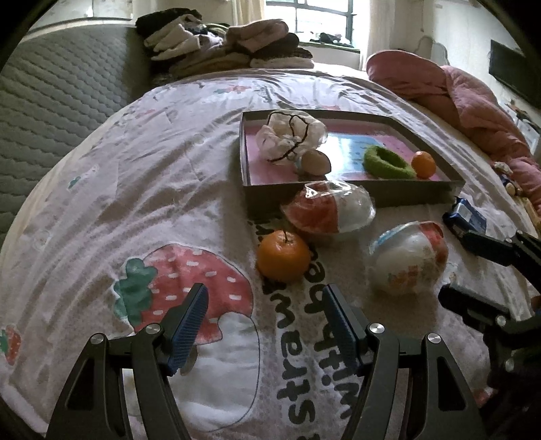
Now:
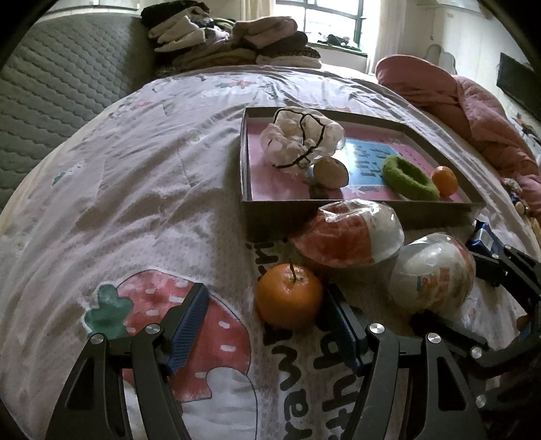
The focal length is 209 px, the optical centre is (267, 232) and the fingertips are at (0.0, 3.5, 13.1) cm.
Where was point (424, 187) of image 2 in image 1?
[399, 169]
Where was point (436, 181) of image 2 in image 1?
[414, 164]
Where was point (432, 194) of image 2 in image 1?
[407, 174]
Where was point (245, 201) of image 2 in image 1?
[245, 186]
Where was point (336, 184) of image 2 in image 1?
[320, 172]
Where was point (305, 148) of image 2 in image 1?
[293, 144]
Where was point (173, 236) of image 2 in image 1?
[187, 219]
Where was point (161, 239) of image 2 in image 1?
[178, 222]
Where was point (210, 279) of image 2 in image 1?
[219, 247]
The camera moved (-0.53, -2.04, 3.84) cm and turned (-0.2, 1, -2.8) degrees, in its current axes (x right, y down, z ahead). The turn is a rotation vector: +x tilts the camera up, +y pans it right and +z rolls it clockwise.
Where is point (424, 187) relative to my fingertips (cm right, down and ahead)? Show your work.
Match in image 1: (399, 169)
Lens distortion: too large to triangulate
Depth ≈ 16.2 cm
Right of the camera ≈ 15.7 cm
Down from the camera ≈ -4.4 cm
Offset = (right, down, depth) − fingertips = (15.7, -4.4, 16.2) − (0.0, 3.5, 13.1) = (15.7, -7.9, 3.1) cm
Is that point where the fingertips would close? no
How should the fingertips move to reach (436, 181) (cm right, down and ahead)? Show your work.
Match in image 1: (414, 164)
Lens distortion: too large to triangulate
Depth ≈ 19.0 cm
Right of the camera ≈ 21.0 cm
Down from the camera ≈ -6.3 cm
Offset = (right, down, depth) − fingertips = (21.0, -6.3, 19.0) − (0.0, 3.5, 13.1) = (21.0, -9.8, 5.9) cm
Is that point where the fingertips would close? no
